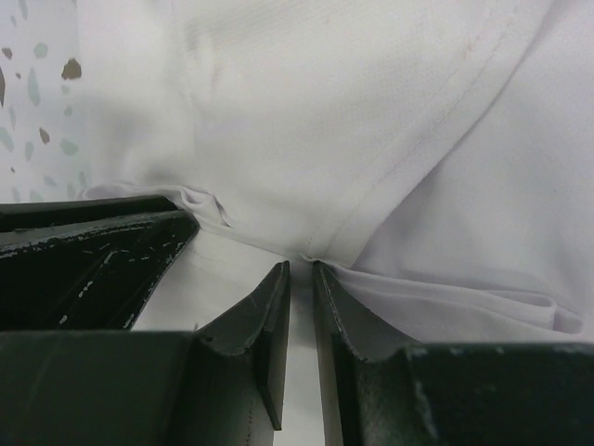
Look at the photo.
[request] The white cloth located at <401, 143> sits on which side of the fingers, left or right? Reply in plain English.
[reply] To bring the tool in line with the white cloth located at <401, 143>, nudge it right.
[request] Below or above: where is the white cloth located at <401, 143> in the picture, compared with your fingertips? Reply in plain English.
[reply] In the picture, the white cloth located at <401, 143> is above the fingertips.
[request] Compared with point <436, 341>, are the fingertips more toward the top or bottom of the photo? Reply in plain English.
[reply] The fingertips are closer to the top edge than point <436, 341>.
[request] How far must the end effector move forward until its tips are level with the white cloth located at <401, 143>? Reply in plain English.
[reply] In the pointing direction, the distance still to close between the jaws and the white cloth located at <401, 143> is 0.017 metres.
